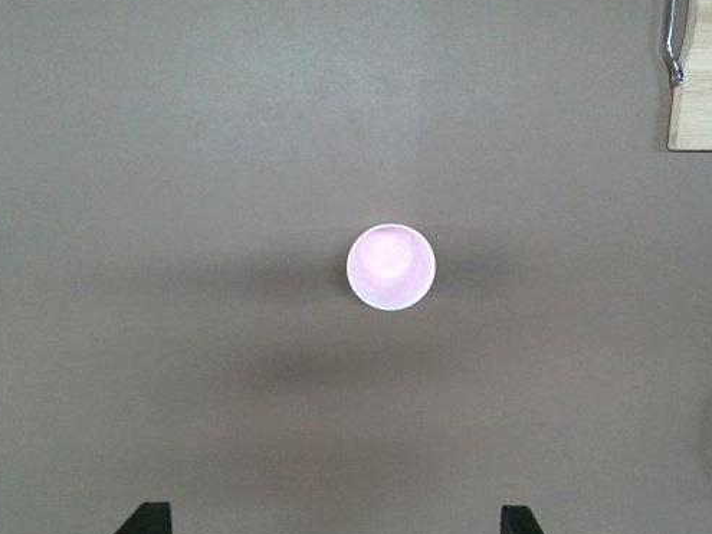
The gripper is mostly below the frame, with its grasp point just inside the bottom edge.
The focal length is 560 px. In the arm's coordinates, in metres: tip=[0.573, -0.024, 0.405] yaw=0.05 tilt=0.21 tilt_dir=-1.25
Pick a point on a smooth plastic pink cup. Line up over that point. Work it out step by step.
Smooth plastic pink cup: at (390, 261)
Going straight down, the gripper lands at: (340, 253)
Gap right in the image ≈ 0.050 m
Gap up in the image ≈ -0.008 m
Image right, in the arm's axes = (cos(yaw), sin(yaw)) = (cos(0.05), sin(0.05)) = (0.999, 0.050)
Image up, in the arm's axes = (-sin(yaw), cos(yaw)) = (-0.050, 0.999)
Move = gap right * image right + gap up * image up = 0.050 * (0.999, 0.050) + (-0.008) * (-0.050, 0.999) = (0.050, -0.005) m
Goal = tip + move = (0.573, -0.024) + (0.050, -0.005) = (0.623, -0.029) m
Distance to move = sqrt(0.050^2 + (-0.005)^2) = 0.050 m
Lined up before moving (within 0.02 m)? 0.050 >= 0.02, so no
